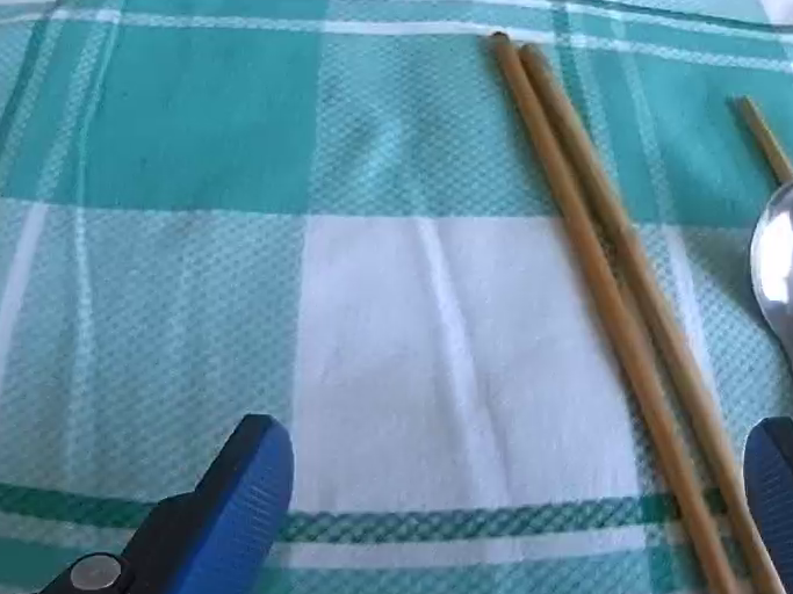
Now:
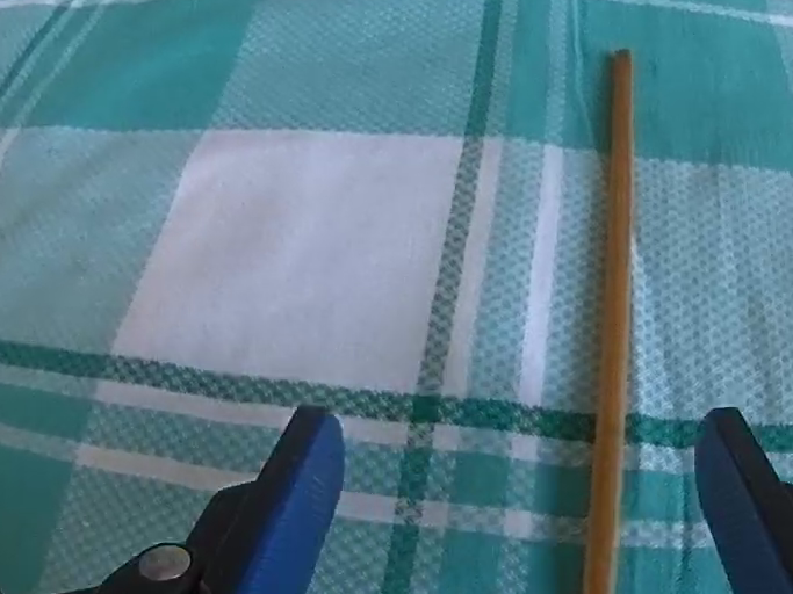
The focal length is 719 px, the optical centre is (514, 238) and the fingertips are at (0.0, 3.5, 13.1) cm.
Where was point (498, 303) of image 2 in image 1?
out of view
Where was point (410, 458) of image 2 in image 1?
out of view
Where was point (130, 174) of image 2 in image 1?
out of view
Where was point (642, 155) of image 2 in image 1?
[123, 206]
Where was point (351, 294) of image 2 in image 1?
out of view
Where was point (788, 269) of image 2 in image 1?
[244, 331]
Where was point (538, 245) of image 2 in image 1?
[2, 313]
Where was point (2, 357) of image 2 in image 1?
out of view
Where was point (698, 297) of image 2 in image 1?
[139, 365]
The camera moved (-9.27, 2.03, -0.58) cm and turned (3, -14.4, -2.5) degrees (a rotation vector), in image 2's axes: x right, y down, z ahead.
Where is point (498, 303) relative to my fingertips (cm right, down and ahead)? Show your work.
Same point in image 1: out of view, so can't triangulate
Depth ≈ 16.5 cm
Right of the camera = (x - centre x) · depth / focal length = (498 - 514) · 16.5 / 719 = -0.4 cm
Down from the camera = (y - centre y) · depth / focal length = (303 - 238) · 16.5 / 719 = 1.5 cm
Offset = (right, down, depth) - fingertips = (-0.4, 1.5, 16.5) - (0.0, 3.5, 13.1) = (-0.4, -2.0, 3.4) cm
Is that point where the fingertips would close? no
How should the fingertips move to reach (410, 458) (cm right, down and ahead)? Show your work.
Same point in image 1: out of view, so can't triangulate
Depth ≈ 14.3 cm
Right of the camera ≈ -2.2 cm
Down from the camera ≈ 4.6 cm
Offset = (right, down, depth) - fingertips = (-2.2, 4.6, 14.3) - (0.0, 3.5, 13.1) = (-2.2, 1.1, 1.2) cm
Is that point where the fingertips would close? maybe
